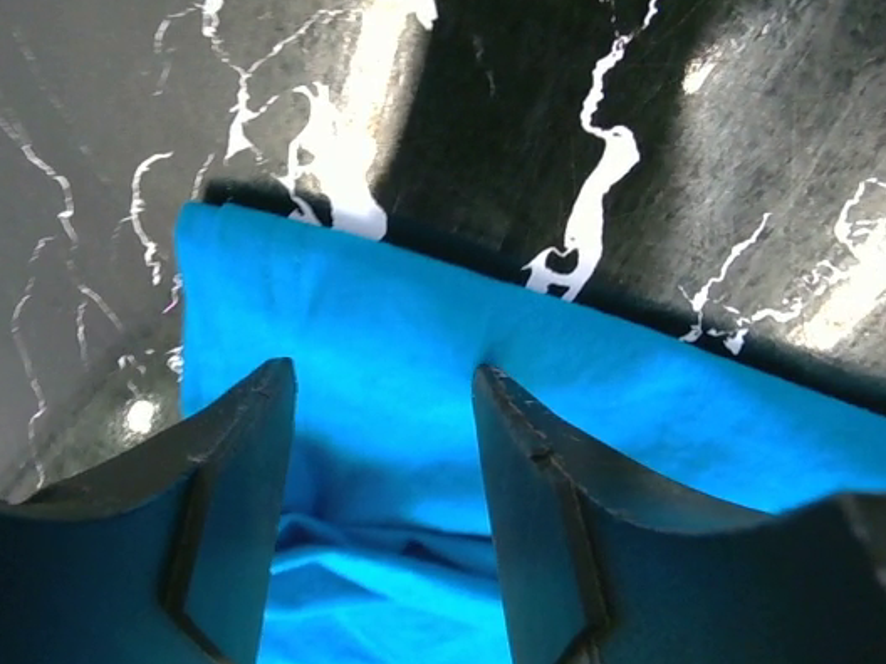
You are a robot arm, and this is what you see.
distance, fingertips to the blue cloth near (383, 604) ... 8.7 cm
